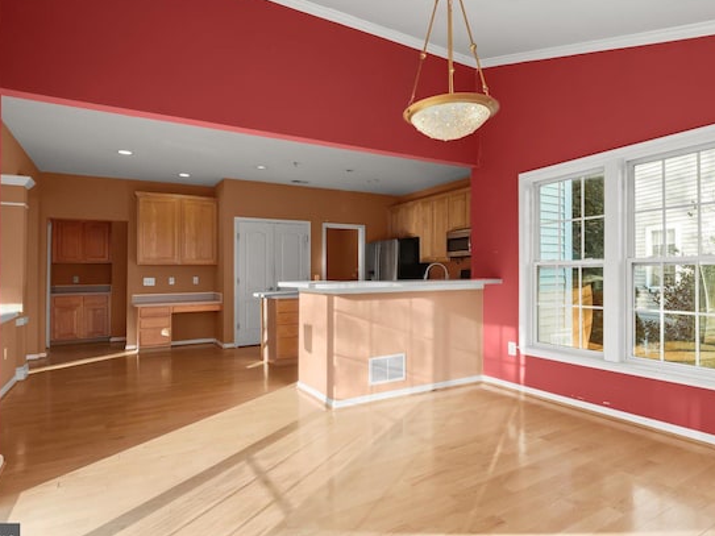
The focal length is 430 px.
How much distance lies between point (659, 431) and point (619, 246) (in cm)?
142

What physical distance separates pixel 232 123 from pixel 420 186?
463cm

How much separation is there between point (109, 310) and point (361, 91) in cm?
623

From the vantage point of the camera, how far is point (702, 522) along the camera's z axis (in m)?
2.08

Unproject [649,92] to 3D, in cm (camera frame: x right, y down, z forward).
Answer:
(222, -133, 334)

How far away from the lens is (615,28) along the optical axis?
11.0 feet

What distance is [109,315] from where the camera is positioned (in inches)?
297

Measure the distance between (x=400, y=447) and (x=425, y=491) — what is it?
0.61 m

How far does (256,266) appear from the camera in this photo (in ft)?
23.1

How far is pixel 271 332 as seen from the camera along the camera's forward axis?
558 cm

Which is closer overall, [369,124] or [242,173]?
[369,124]

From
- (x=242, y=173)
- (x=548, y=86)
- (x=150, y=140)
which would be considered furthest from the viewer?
(x=242, y=173)

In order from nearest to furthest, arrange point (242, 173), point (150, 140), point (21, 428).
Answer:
point (21, 428)
point (150, 140)
point (242, 173)

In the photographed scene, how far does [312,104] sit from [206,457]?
2.75 meters

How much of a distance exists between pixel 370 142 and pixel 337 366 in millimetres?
2008

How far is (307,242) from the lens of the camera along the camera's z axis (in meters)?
7.42

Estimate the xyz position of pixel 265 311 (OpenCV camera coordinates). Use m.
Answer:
(-1.24, 0.58, 5.77)

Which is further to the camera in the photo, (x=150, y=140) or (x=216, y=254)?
(x=216, y=254)

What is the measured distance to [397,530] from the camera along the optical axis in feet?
6.54

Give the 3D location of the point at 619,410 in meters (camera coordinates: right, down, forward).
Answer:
(2.12, 1.15, 3.52)

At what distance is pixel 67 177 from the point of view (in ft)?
21.1

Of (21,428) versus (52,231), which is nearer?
(21,428)

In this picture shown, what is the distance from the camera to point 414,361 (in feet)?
13.8
